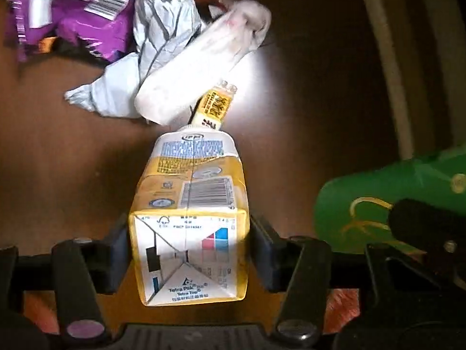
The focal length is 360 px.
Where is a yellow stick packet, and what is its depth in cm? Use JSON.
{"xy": [214, 108], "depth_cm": 29.8}
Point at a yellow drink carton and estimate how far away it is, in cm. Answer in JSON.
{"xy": [190, 201], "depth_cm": 12.4}
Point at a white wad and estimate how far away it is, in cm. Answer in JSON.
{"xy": [205, 57], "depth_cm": 27.9}
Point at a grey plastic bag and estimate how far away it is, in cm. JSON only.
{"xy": [147, 47], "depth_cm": 28.0}
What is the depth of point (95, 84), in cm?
29.8
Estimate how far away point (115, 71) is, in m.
0.29
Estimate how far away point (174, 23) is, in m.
0.28
